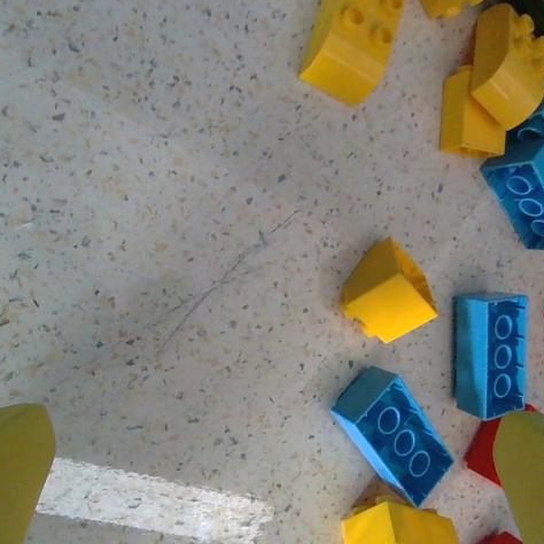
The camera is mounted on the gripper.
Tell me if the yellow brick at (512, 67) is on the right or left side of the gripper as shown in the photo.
right
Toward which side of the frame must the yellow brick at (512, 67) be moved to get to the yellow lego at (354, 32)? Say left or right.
left
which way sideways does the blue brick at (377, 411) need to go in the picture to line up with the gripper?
left
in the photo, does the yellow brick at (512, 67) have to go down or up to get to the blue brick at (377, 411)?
down
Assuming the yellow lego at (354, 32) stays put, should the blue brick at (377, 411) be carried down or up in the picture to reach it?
up
